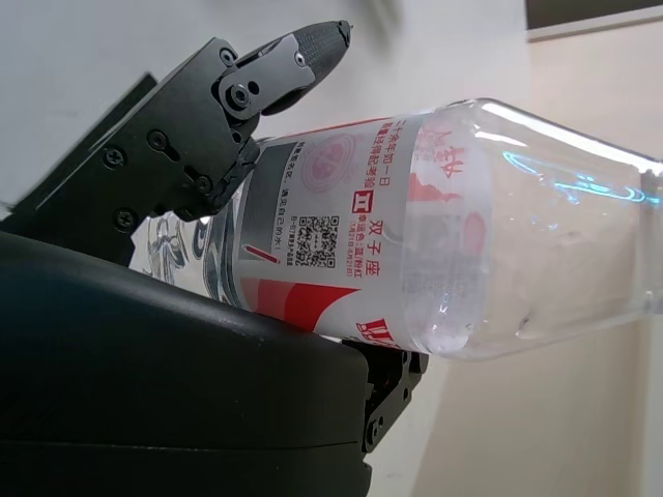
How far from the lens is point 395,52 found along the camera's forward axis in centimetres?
39.5

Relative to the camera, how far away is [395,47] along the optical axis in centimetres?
39.4

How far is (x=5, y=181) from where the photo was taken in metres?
0.164

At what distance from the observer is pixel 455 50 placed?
51.3 centimetres

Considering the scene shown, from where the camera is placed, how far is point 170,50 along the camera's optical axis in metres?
0.213

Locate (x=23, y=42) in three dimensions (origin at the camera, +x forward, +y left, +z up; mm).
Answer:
(164, 128, 84)

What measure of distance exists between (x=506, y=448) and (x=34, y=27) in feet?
2.546

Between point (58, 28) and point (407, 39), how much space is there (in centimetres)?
32.6

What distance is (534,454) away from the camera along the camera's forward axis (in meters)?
0.667

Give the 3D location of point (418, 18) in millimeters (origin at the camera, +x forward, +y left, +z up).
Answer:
(425, -82, 243)

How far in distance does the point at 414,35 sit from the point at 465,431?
0.613 meters

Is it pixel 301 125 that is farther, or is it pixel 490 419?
pixel 490 419

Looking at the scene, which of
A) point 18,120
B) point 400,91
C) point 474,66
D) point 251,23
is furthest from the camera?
point 474,66

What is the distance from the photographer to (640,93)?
79.4 cm

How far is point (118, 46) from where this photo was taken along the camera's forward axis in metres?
0.195

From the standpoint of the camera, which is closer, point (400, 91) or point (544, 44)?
point (400, 91)

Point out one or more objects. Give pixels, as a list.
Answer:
- bottle [414, 228]

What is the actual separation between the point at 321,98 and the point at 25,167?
0.204 metres
